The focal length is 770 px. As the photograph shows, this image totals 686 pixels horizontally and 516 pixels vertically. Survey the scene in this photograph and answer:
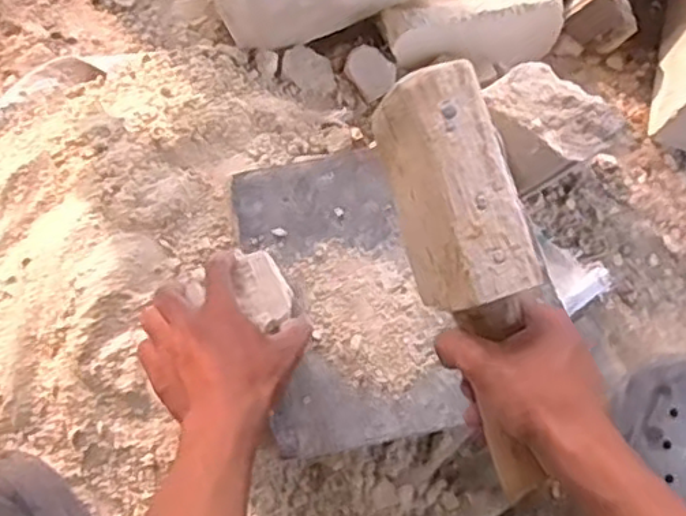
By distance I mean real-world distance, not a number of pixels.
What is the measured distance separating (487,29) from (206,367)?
1.421 feet

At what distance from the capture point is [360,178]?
0.68m

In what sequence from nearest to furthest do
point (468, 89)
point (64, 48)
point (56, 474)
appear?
1. point (468, 89)
2. point (56, 474)
3. point (64, 48)

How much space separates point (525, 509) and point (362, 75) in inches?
16.08

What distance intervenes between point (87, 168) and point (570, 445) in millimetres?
447

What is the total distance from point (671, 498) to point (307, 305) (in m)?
0.30

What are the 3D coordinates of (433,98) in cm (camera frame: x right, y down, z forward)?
(5.3, -9.3, 45.1)

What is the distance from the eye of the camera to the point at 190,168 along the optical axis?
0.67m

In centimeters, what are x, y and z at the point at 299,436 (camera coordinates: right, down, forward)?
(-3.4, 13.2, 59.7)

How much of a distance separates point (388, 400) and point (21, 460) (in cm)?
27.0

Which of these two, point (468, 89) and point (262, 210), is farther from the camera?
point (262, 210)

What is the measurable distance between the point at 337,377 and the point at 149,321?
152 millimetres

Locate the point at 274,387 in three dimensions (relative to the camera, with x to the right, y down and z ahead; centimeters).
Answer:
(-4.5, 8.3, 51.0)

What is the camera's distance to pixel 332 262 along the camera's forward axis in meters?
0.64

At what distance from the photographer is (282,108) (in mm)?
723

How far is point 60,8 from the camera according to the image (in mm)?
772

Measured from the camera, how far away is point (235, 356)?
520 mm

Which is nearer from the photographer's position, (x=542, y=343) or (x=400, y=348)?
(x=542, y=343)

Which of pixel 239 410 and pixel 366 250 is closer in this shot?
pixel 239 410

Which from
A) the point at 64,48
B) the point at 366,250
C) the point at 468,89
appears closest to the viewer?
the point at 468,89

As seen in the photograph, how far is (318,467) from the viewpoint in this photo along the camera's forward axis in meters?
0.63

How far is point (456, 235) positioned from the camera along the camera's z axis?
0.45 m

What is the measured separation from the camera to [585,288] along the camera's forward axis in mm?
688
